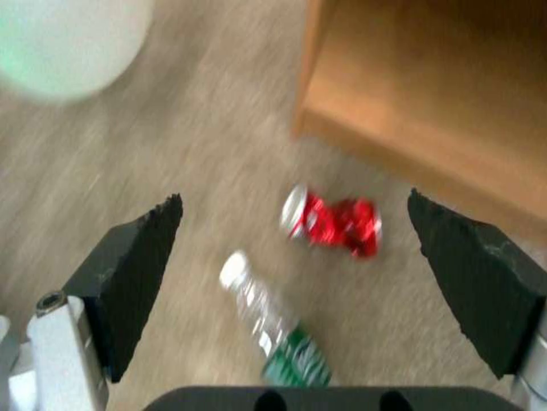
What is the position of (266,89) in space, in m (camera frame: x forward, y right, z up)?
(0.453, -0.013, 0.142)

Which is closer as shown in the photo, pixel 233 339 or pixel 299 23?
pixel 233 339

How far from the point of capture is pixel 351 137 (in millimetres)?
400

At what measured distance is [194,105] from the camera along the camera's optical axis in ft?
1.434

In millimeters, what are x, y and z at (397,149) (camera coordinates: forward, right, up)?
(380, 169, 58)

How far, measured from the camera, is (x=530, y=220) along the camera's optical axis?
14.68 inches

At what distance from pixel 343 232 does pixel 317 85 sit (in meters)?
0.158

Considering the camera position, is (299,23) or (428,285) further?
(299,23)

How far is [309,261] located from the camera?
0.388 metres

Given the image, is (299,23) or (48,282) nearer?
(48,282)

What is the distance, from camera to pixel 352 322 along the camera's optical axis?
1.218 feet

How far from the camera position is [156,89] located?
17.31 inches

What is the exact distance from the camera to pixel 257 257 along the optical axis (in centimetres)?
38.5

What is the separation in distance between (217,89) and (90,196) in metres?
0.220

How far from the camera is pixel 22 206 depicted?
38.0 centimetres

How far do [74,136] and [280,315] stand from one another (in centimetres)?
36.2

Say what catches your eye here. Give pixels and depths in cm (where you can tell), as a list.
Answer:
- bottle [273, 325]
- can [333, 219]: 39.2 cm

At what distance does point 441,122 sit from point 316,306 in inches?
10.14
